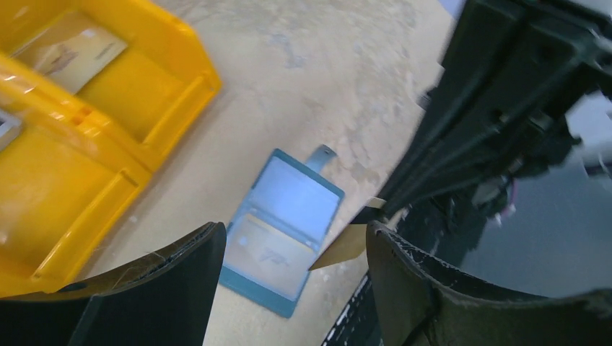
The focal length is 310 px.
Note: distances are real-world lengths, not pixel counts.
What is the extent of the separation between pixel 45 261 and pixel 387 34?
0.510 metres

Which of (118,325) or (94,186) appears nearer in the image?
(118,325)

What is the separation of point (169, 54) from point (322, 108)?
0.624 feet

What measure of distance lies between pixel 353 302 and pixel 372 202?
8.68 inches

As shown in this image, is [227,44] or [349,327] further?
[227,44]

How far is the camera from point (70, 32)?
29.5cm

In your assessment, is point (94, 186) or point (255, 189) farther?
point (255, 189)

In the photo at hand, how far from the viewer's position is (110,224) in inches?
9.99

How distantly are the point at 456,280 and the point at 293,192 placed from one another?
286 millimetres

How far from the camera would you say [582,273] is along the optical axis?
54.1 cm

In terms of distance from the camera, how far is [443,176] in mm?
187

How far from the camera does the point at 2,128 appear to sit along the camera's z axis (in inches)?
9.93

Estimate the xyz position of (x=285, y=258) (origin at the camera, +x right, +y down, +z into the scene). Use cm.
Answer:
(-2.7, 8.9, 33.3)

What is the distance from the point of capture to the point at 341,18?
46.5 centimetres

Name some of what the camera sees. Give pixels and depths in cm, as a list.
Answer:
- card [347, 247]: 18.0 cm
- holder [289, 188]: 35.7 cm

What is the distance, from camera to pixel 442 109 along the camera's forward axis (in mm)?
166

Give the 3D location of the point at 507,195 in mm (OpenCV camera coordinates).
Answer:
(316, 32, 493)

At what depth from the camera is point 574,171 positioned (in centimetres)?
61.8
